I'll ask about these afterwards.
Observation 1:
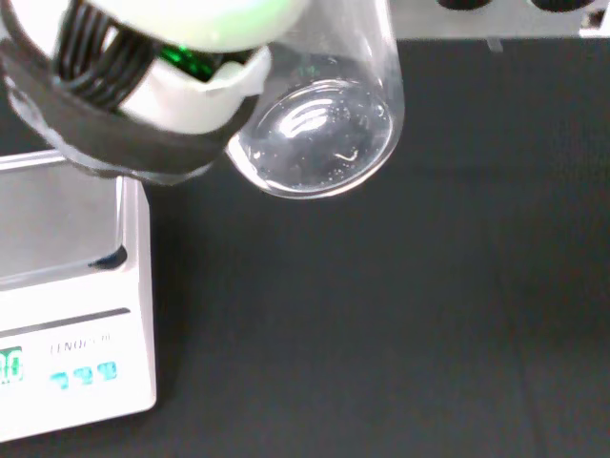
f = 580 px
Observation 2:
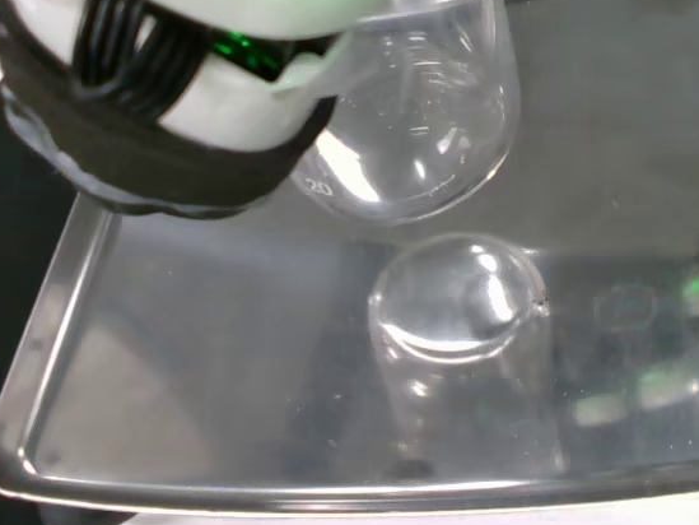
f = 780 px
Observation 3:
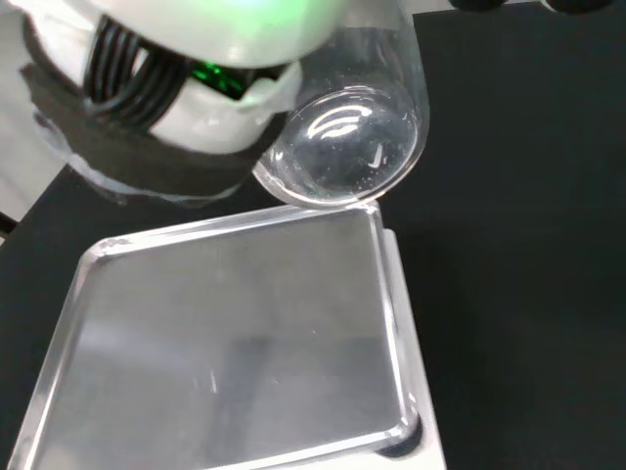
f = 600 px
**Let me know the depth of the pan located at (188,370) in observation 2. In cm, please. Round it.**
About 19 cm

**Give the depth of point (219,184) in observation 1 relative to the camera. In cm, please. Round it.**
About 62 cm

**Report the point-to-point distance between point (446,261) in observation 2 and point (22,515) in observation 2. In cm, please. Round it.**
About 17 cm

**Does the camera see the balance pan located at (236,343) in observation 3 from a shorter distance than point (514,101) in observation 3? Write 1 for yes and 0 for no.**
1

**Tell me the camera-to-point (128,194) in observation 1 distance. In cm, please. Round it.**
About 51 cm

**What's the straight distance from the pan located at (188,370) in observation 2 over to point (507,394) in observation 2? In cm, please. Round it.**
About 8 cm

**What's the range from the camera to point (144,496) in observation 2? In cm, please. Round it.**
About 17 cm

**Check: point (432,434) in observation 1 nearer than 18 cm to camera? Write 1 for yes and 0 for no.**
0

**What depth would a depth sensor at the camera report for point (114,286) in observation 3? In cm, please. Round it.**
About 36 cm

